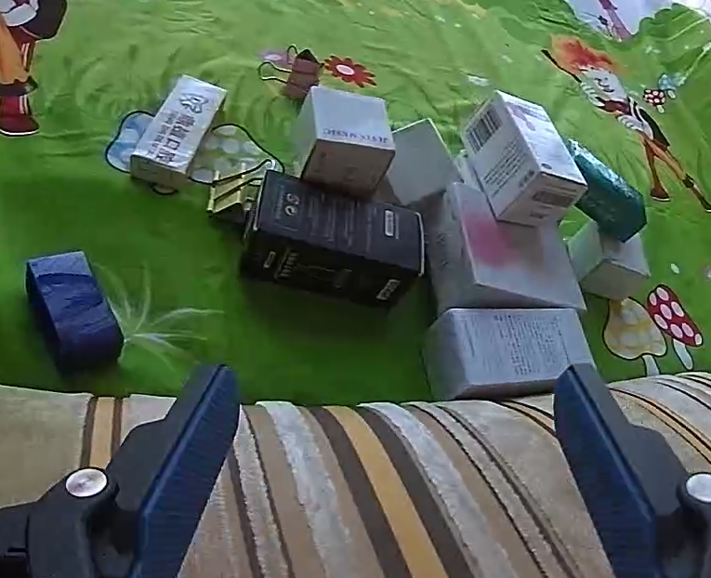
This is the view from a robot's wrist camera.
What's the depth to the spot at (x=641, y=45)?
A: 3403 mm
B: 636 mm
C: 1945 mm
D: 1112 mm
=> B
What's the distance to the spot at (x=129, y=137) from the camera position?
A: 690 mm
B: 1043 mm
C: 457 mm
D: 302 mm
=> D
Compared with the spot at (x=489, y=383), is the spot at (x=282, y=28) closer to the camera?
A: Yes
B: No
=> B
